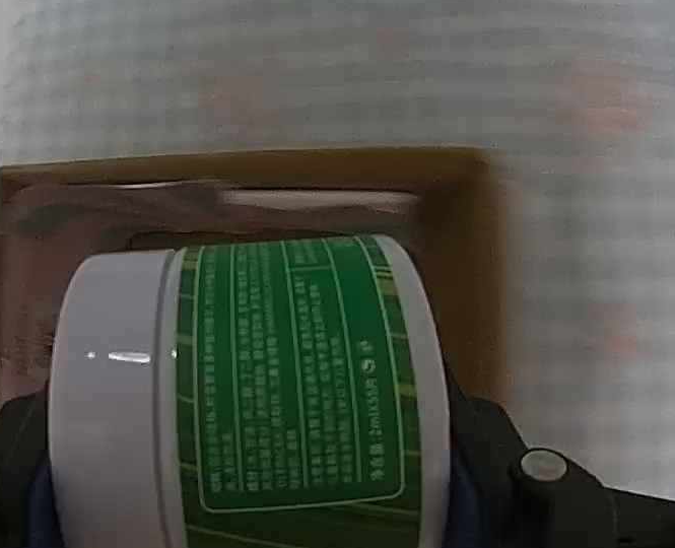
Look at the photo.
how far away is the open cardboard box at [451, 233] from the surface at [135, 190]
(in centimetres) 9.7 centimetres
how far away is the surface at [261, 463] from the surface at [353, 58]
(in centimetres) 22.7 centimetres
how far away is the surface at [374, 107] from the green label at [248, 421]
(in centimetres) 20.9 centimetres
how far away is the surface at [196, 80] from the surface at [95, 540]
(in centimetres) 24.4 centimetres
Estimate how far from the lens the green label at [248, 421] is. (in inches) 3.3 inches
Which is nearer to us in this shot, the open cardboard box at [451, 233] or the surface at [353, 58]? the open cardboard box at [451, 233]
